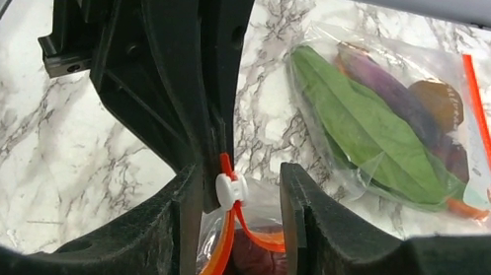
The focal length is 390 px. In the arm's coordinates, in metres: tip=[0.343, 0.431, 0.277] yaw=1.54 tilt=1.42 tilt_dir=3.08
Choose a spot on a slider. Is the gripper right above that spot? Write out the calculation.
Slider: pixel (229, 191)
Where the gripper would land: (234, 188)
Gap right in the picture ≈ -0.001 m
Gap up in the picture ≈ -0.001 m
Picture right, in the arm's axes = (cos(yaw), sin(yaw)) = (cos(1.54), sin(1.54)) = (0.031, 1.000)
Picture up, in the arm's axes = (-sin(yaw), cos(yaw)) = (-1.000, 0.031)
Move = gap right × picture right + gap up × picture up = -0.001 × (0.031, 1.000) + (-0.001) × (-1.000, 0.031) = (0.001, -0.001) m
Target = tip + move = (0.343, 0.431) + (0.001, -0.001) = (0.344, 0.430) m
Length of the move = √(0.001² + (-0.001)²) = 0.001 m
Lined up (within 0.02 m)? 0.001 < 0.02, so yes
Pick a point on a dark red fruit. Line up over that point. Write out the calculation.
Dark red fruit: pixel (267, 263)
Where the gripper would land: (234, 188)
Gap right in the picture ≈ 0.055 m
Gap up in the picture ≈ 0.004 m
Picture right, in the arm's axes = (cos(yaw), sin(yaw)) = (cos(1.54), sin(1.54)) = (0.031, 1.000)
Picture up, in the arm's axes = (-sin(yaw), cos(yaw)) = (-1.000, 0.031)
Move = gap right × picture right + gap up × picture up = 0.055 × (0.031, 1.000) + 0.004 × (-1.000, 0.031) = (-0.002, 0.055) m
Target = tip + move = (0.343, 0.431) + (-0.002, 0.055) = (0.341, 0.486) m
Length of the move = √((-0.002)² + 0.055²) = 0.055 m
Lined up to begin with (within 0.02 m)? 0.055 ≥ 0.02, so no
